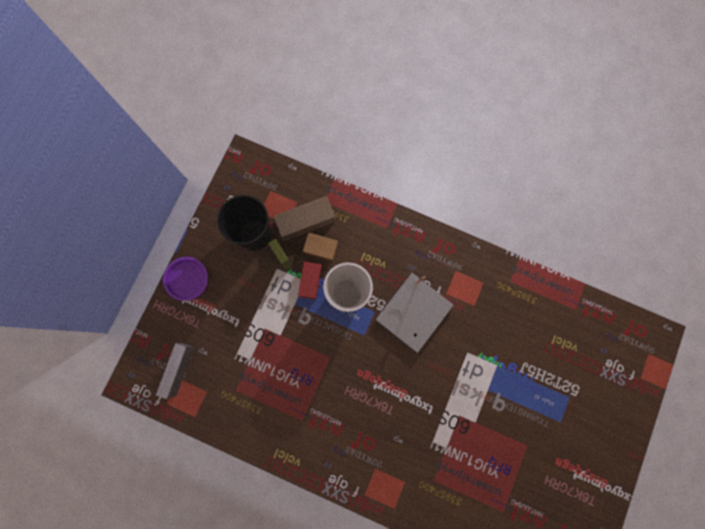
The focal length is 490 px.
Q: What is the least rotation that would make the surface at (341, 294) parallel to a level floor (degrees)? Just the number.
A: 1
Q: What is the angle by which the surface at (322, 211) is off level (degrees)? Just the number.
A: 0
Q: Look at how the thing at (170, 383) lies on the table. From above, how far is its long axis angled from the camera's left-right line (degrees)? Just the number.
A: 72
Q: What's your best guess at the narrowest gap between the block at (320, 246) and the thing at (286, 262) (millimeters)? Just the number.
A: 29
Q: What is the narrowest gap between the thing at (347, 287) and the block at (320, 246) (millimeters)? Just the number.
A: 34
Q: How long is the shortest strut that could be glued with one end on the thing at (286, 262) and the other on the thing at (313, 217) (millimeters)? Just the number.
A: 12
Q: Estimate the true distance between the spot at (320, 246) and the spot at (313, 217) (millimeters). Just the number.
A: 50
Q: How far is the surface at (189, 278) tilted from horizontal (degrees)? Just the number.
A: 0
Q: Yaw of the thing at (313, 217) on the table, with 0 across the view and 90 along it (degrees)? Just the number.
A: 22
